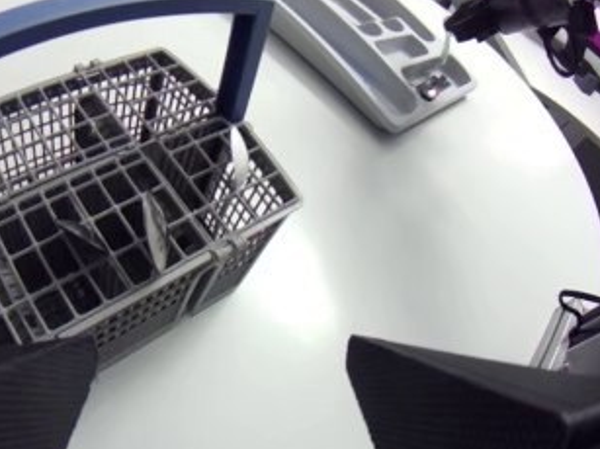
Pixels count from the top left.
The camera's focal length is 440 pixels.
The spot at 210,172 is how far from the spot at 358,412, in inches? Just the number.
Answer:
8.5
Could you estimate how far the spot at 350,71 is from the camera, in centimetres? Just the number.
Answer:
48.9
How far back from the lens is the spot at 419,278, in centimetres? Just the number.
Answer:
41.8
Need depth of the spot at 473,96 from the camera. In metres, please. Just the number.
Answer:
0.690
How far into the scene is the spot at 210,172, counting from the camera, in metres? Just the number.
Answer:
0.241
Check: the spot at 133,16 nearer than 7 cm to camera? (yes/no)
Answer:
no
